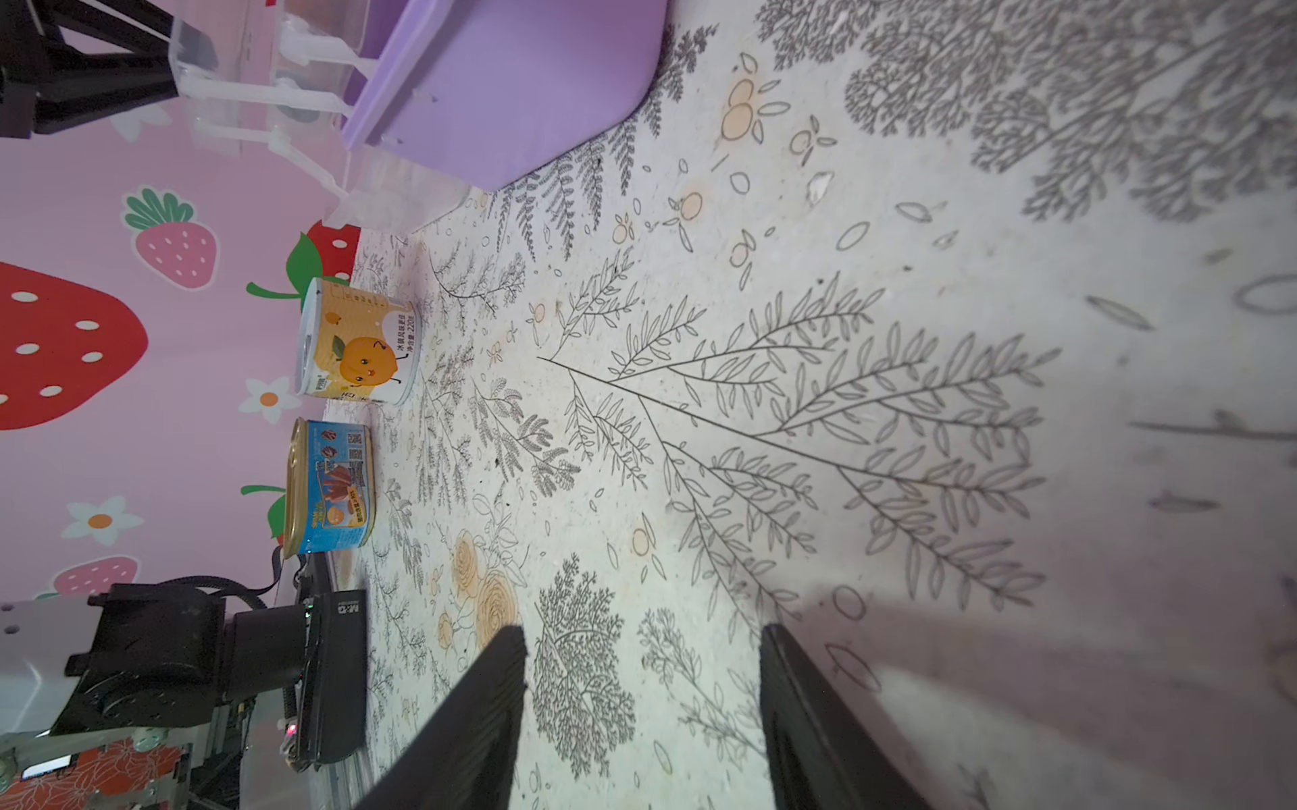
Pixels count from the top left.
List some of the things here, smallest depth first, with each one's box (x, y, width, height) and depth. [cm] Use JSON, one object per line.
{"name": "purple plastic bin", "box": [342, 0, 325, 191], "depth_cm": 16.4}
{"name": "orange and white can", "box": [298, 278, 123, 126], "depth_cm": 29.4}
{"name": "blue and gold can", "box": [284, 418, 92, 138], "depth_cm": 34.0}

